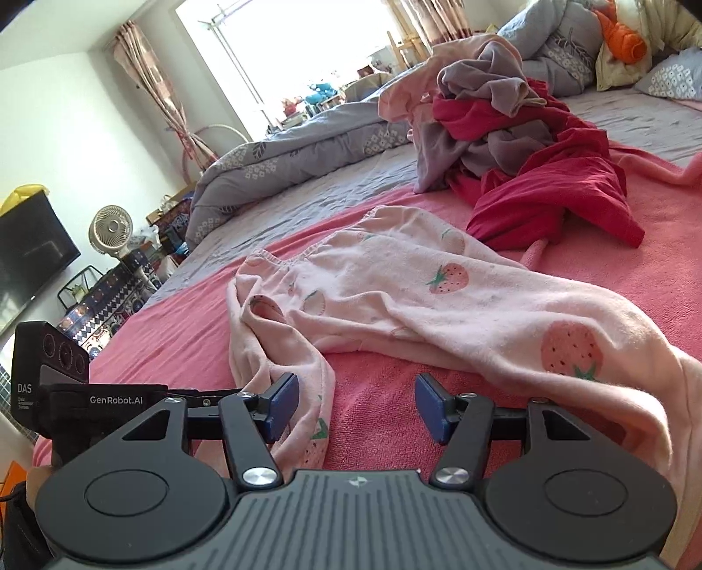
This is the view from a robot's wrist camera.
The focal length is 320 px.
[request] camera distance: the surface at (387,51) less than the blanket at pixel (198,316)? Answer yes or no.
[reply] no
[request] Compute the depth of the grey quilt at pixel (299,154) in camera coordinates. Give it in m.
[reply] 1.006 metres
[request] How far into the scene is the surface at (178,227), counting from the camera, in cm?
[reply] 198.1 centimetres
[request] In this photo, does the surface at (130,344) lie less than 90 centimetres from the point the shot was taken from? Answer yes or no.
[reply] yes
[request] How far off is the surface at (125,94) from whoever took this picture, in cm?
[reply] 196.2 centimetres
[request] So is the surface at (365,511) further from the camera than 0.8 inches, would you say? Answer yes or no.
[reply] yes
